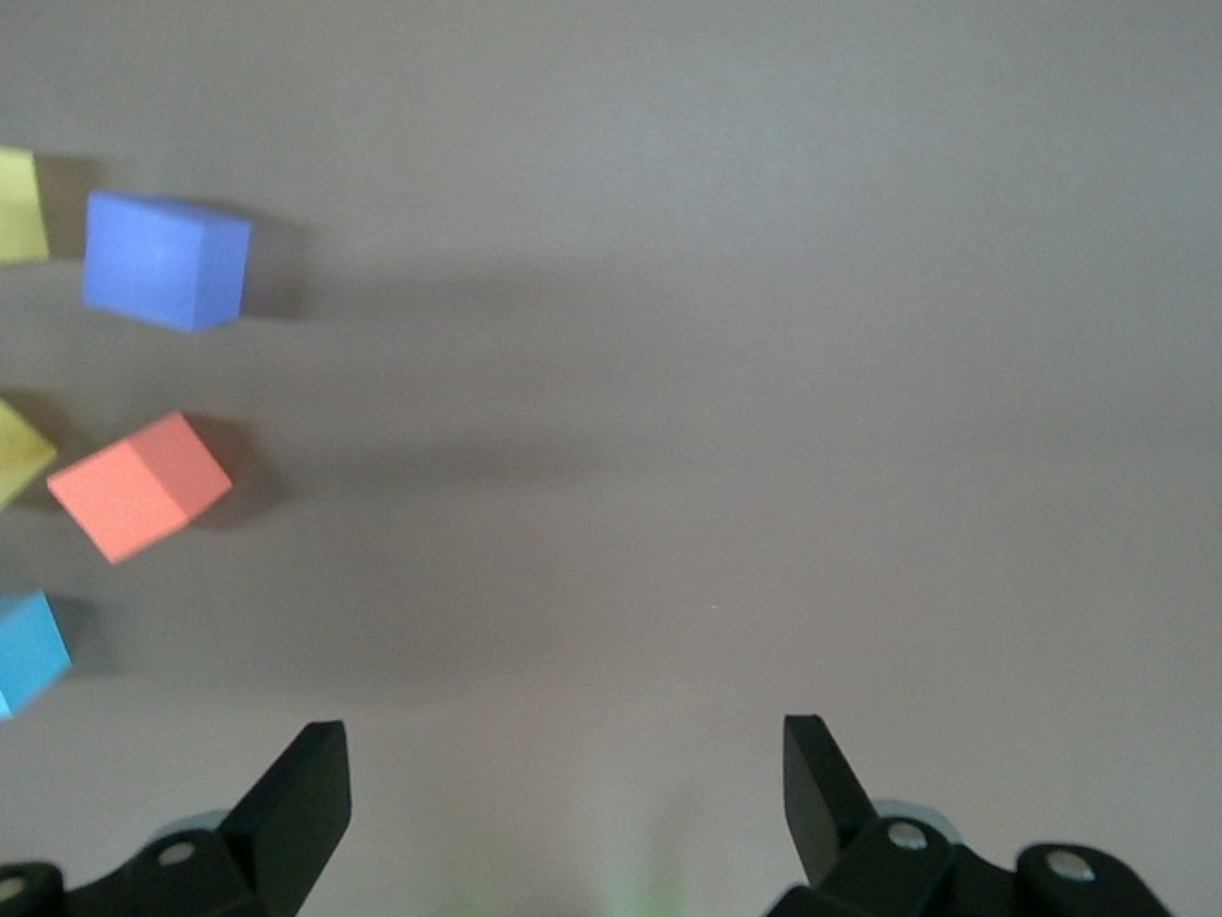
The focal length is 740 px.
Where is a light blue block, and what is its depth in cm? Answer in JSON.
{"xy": [35, 660], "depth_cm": 50.8}
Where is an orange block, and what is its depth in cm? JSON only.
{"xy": [134, 491], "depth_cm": 43.9}
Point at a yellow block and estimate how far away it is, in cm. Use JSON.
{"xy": [27, 453], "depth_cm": 47.1}
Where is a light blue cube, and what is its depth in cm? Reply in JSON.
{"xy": [163, 256], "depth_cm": 40.0}
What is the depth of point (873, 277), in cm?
48.2
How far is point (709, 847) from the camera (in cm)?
62.6
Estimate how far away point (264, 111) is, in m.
0.436
